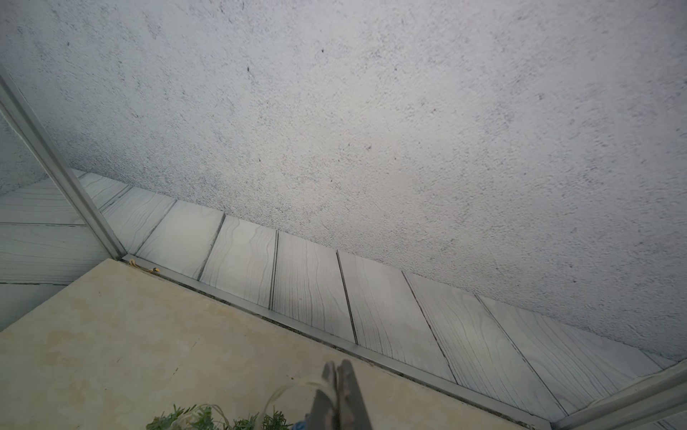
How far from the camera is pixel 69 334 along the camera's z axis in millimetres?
528

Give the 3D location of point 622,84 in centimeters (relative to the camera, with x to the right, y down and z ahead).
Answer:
(23.9, -11.5, 20.3)

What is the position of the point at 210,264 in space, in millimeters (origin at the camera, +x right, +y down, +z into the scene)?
(-317, 83, 591)

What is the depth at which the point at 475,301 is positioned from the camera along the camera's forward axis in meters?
0.392

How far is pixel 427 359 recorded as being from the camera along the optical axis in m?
0.489

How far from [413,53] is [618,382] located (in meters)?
0.520

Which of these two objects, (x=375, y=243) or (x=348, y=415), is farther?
(x=375, y=243)

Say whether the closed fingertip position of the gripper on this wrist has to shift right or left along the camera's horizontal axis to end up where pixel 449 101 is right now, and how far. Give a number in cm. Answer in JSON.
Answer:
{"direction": "right", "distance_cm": 11.8}

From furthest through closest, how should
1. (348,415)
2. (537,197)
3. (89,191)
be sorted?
(89,191), (537,197), (348,415)

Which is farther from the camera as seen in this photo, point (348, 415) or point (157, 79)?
point (157, 79)

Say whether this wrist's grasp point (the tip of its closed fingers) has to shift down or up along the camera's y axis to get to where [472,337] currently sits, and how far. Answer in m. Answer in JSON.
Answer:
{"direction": "down", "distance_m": 0.127}

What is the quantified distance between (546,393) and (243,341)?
0.595 m

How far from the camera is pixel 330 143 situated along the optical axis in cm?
33.7

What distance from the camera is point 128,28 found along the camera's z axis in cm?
32.9

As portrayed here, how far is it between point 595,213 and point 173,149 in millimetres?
622

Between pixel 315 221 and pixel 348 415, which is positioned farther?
pixel 315 221

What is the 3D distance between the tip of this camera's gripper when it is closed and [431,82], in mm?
269

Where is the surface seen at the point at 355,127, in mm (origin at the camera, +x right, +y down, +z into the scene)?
(21, -122, 312)

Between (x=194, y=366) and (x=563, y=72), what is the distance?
27.74 inches

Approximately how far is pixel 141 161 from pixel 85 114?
0.112 meters

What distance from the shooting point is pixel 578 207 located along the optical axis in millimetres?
266

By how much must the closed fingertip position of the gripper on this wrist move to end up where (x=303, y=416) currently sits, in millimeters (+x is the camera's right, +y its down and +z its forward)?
(-69, 282, 362)

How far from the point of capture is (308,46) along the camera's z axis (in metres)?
0.275

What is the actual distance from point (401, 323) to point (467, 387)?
0.621 ft

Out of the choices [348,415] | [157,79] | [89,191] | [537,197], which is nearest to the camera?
[348,415]

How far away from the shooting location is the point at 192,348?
1.735 feet

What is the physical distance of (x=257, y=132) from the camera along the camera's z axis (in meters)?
0.365
